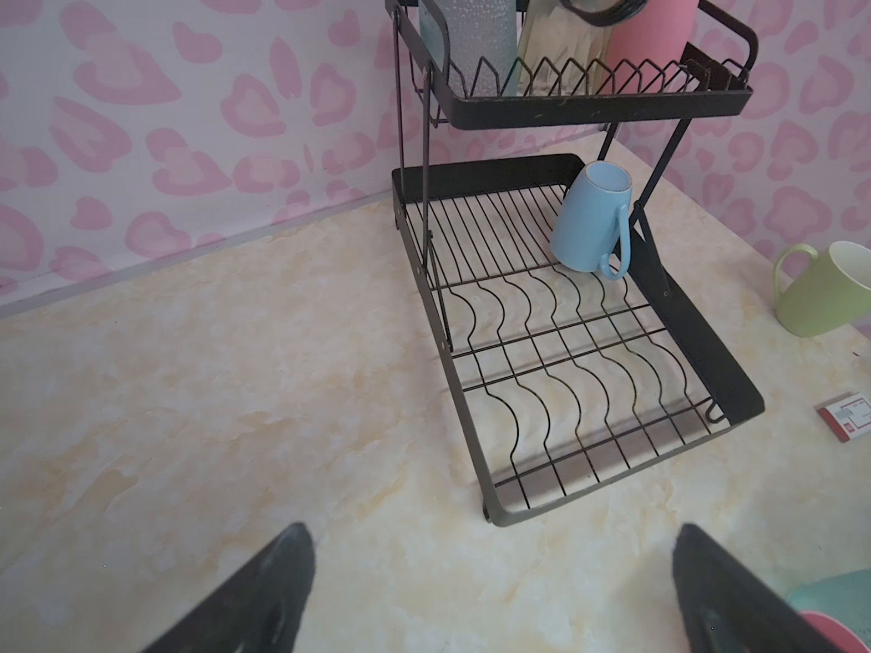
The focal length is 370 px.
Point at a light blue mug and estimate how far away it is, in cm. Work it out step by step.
Location: (593, 218)
Endpoints: (561, 208), (629, 226)
Apparent span = √((629 - 561)² + (226 - 208)²) = 70 px
True span ≈ 8.1 cm
Depth = focal length · true span / apparent span = 370 · 8.1 / 70 = 42.8 cm
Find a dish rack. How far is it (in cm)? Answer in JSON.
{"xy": [593, 375], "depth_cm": 41.0}
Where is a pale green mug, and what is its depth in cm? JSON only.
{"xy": [849, 281], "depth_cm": 43.4}
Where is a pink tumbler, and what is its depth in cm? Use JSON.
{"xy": [653, 35], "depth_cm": 31.4}
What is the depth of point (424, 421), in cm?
37.5
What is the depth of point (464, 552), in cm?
31.8
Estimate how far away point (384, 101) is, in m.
0.493
